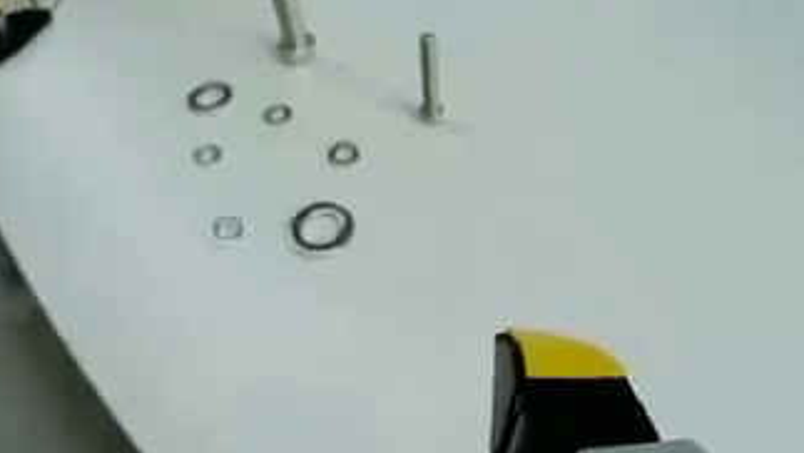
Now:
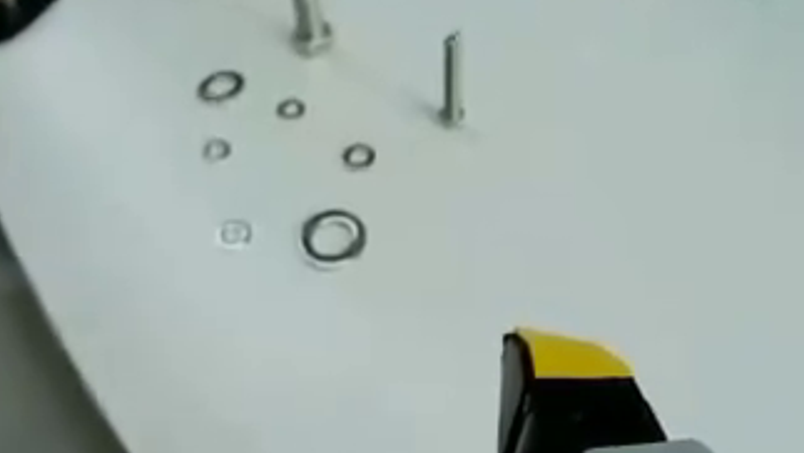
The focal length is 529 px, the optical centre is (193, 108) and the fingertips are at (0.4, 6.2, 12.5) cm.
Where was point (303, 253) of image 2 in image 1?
[293, 244]
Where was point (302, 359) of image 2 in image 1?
[294, 347]
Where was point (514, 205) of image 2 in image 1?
[496, 195]
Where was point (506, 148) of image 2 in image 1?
[488, 143]
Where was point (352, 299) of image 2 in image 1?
[341, 289]
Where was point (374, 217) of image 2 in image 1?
[360, 209]
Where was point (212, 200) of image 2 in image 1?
[204, 201]
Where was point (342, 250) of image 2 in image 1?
[331, 238]
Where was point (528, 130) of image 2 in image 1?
[508, 125]
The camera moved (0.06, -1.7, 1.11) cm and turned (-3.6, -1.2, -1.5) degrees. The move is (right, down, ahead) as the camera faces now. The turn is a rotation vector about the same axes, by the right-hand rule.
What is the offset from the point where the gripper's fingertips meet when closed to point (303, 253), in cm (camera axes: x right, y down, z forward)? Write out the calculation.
In image 1: (293, 244)
Lens distortion: small
Without the rotation = (293, 244) rotated by (3.6, 1.2, 1.5) degrees = (300, 212)
Parallax in y = 212 - 253 = -41 px
Pixels from centre = 212 - 108 = 104 px
Depth = (focal length * move down - pixels from centre * move ahead) / parallax = (529 * (-1.7) - 104 * 1.11) / (-41) = (-899.3 - 115.44) / (-41) = -1014.74 / (-41) = 24.7 cm
Right of the camera ~ 5.3 cm
Down from the camera ~ 7.1 cm
From the fingertips = (right, down, depth) - fingertips = (5.3, 7.1, 24.7) - (0.4, 6.2, 12.5) = (4.9, 0.9, 12.2) cm
Between the fingers? no
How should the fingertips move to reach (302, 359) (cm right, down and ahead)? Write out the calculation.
In image 1: (294, 347)
Lens distortion: too large to triangulate
Depth by eye ~ 21.2 cm
Right of the camera ~ 4.8 cm
Down from the camera ~ 11.1 cm
From the fingertips = (right, down, depth) - fingertips = (4.8, 11.1, 21.2) - (0.4, 6.2, 12.5) = (4.4, 4.9, 8.7) cm
Between the fingers? no
